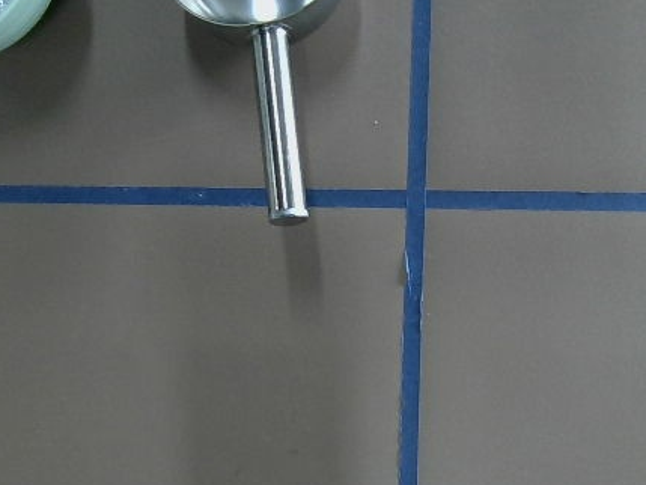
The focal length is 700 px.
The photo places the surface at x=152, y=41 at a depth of 40.1 cm.
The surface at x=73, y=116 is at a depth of 40.5 cm.
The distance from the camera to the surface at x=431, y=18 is 37.9 cm.
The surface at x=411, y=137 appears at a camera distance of 37.5 cm.
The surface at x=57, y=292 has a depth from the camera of 39.8 cm.
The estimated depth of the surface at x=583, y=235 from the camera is 35.7 cm.
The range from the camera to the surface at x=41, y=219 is 40.3 cm.
